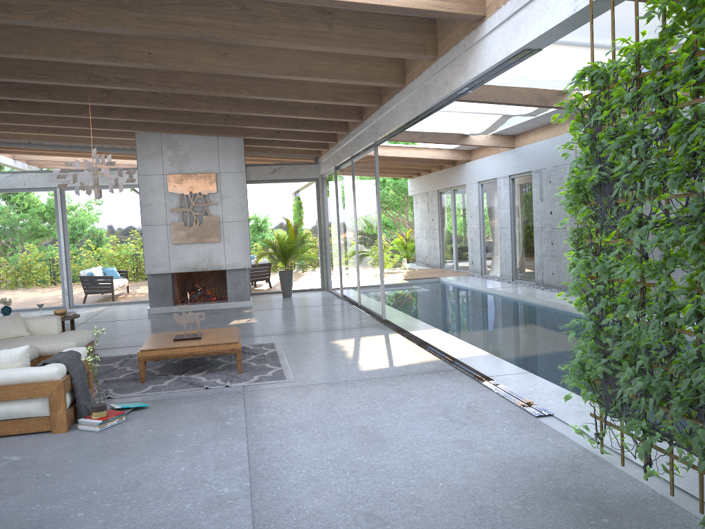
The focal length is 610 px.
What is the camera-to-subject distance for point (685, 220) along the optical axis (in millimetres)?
2887

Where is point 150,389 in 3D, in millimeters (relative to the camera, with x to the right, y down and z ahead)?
(-1988, 1229, 6006)

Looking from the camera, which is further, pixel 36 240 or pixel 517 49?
pixel 36 240

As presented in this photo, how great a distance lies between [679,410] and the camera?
287 centimetres

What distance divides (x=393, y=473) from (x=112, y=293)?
11559 mm

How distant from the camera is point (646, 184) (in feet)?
9.85

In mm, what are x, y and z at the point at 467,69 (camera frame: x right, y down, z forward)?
(1014, -1727, 5403)

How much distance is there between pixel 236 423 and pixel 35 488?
150 cm

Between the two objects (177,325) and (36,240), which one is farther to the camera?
(36,240)

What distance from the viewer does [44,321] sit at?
315 inches

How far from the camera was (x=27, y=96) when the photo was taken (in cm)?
857

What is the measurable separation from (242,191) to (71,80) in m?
4.79

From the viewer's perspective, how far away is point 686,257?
2830 millimetres

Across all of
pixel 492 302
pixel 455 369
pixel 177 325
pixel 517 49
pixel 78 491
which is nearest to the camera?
pixel 78 491

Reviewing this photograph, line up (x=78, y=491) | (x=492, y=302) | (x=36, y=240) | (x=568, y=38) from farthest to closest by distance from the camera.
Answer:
1. (x=36, y=240)
2. (x=492, y=302)
3. (x=568, y=38)
4. (x=78, y=491)

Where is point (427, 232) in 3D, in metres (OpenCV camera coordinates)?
(2.50, -1.07, 20.40)

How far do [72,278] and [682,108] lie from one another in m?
13.3

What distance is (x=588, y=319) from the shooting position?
3.70 meters

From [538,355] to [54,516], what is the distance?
205 inches

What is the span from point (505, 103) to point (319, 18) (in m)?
4.59

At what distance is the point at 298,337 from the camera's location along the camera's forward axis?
8.53 meters

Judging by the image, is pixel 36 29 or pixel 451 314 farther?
pixel 451 314

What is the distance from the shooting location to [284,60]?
6.92m
